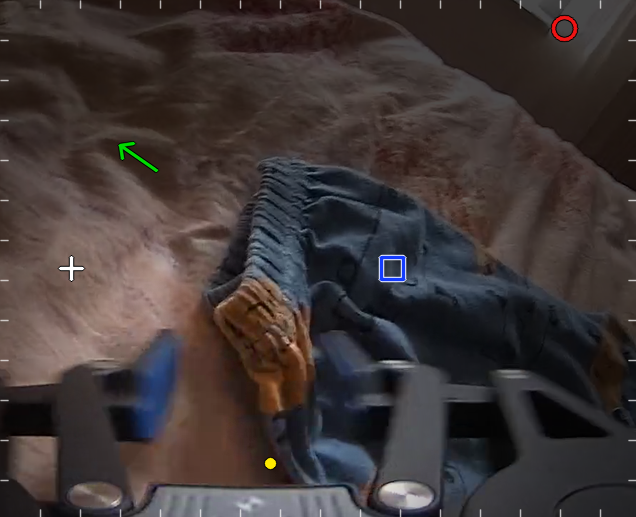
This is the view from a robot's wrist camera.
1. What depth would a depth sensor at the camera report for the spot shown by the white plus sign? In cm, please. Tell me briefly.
That's 16.4 centimetres.
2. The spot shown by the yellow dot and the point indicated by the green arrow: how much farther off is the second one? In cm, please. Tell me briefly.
About 5.7 centimetres.
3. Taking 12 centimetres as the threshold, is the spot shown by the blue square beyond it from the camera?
yes
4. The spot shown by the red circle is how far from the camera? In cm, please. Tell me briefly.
144.0 centimetres or so.
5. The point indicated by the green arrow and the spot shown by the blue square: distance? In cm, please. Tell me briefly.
I'd say 12.5 centimetres.
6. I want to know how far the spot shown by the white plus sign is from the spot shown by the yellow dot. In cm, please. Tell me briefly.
Best guess: 9.1 centimetres.
